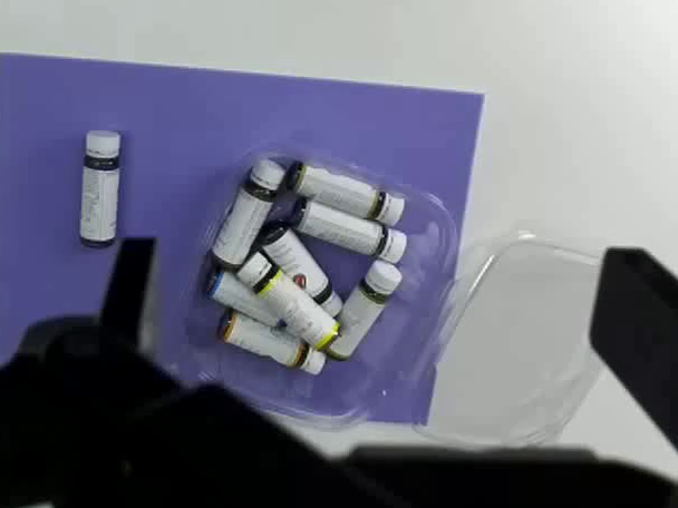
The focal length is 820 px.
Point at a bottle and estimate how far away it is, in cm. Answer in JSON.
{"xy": [365, 304], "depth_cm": 56.2}
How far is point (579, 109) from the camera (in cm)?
55.5
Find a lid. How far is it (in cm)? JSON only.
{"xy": [519, 365], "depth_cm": 61.5}
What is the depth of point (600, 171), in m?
0.569
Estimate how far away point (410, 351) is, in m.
0.609
